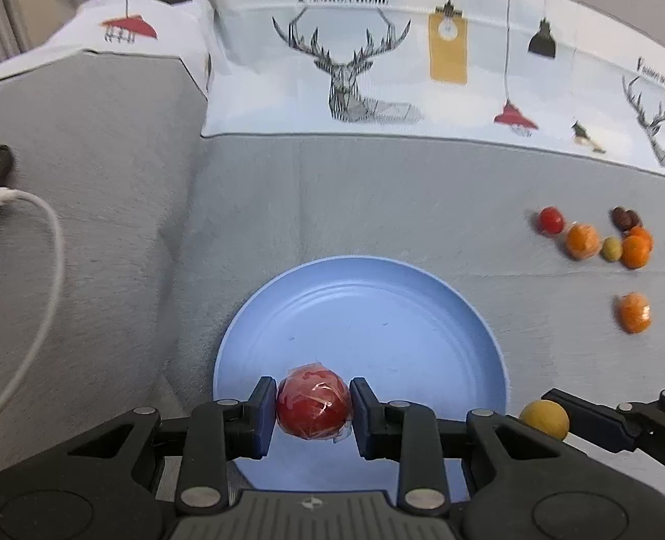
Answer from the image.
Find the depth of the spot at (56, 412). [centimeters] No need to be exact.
13 cm
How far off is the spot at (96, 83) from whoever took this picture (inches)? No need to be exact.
9 in
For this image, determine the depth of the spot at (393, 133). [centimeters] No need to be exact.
45 cm
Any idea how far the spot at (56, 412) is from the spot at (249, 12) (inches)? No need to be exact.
20 in
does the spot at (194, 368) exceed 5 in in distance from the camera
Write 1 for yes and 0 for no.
1
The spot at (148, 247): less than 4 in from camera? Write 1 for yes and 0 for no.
0
